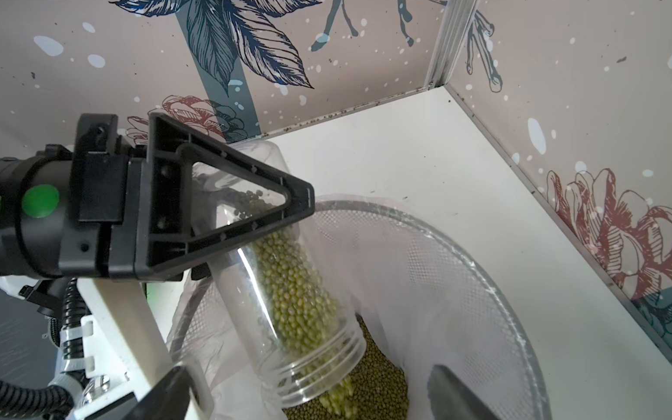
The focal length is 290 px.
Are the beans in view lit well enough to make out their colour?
Yes, the light is good enough to see that they are green.
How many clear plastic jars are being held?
One jar
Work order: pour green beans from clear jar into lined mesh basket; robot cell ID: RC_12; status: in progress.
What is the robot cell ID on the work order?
RC_12
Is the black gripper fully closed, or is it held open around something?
It is held partly open around a clear plastic container.
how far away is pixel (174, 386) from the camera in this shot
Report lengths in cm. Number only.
8.4
